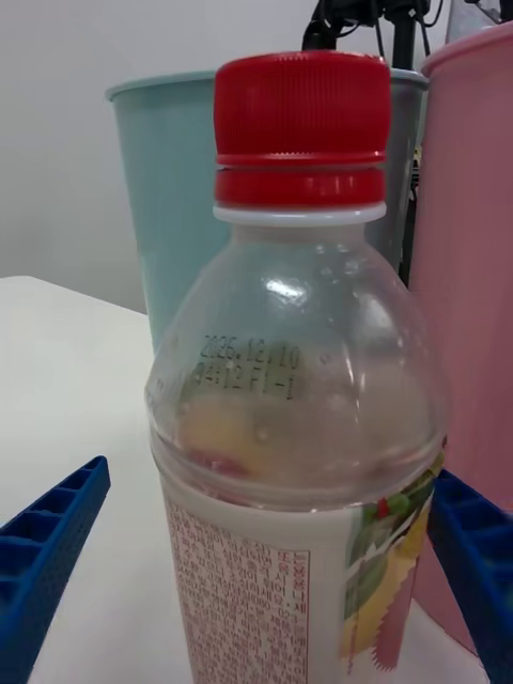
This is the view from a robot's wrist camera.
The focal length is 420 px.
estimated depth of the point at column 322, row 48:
0.726 m.
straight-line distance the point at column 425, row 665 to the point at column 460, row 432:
0.103 m.
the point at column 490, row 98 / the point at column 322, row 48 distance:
0.767 m.
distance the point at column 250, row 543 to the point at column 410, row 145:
0.174 m.
